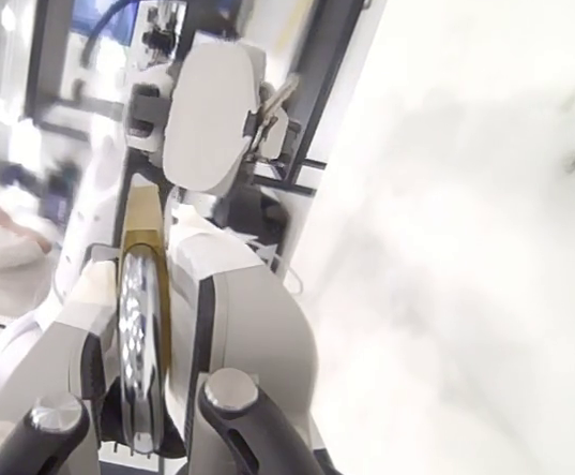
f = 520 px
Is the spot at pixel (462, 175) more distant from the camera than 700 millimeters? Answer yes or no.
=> No.
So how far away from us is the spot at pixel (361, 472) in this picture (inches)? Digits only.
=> 14.1
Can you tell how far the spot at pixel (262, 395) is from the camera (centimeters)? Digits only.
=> 8.8
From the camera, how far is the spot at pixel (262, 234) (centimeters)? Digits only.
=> 208.8
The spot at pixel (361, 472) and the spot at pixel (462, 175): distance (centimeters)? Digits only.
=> 20.3
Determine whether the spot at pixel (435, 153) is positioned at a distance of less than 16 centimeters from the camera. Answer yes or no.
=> No.
